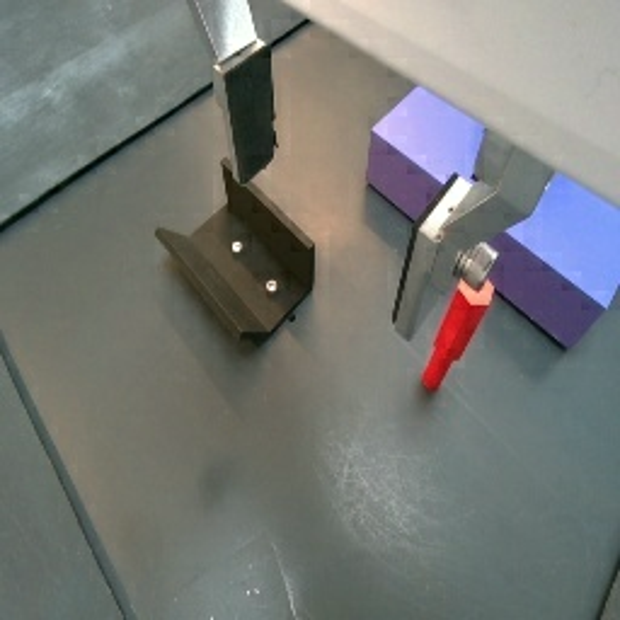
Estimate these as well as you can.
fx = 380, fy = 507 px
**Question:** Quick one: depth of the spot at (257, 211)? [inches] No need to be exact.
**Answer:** 14 in

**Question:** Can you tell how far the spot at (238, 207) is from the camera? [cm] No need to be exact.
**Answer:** 38 cm

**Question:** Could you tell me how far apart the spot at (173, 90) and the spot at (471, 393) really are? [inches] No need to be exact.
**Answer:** 17 in

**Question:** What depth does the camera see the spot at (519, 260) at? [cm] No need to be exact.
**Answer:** 32 cm

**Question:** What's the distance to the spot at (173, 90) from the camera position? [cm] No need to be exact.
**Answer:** 47 cm

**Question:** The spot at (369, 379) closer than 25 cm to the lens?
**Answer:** no

